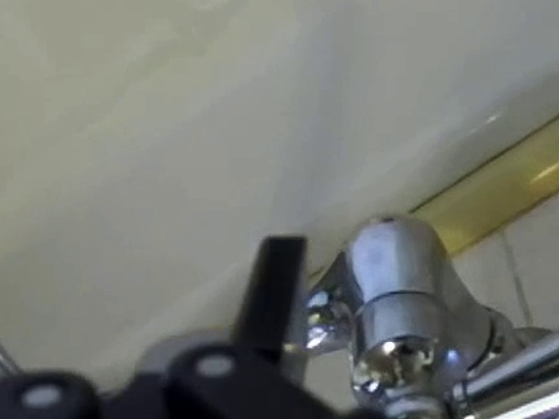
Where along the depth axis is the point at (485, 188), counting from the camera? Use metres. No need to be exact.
0.42 metres
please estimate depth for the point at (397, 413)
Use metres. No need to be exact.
0.22 metres
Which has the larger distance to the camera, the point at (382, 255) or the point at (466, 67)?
The point at (466, 67)
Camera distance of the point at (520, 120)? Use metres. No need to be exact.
0.42 metres
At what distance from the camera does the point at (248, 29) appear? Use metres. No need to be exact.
0.55 metres
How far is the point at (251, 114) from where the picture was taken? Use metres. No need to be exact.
0.55 metres
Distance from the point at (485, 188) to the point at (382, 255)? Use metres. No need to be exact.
0.17 metres
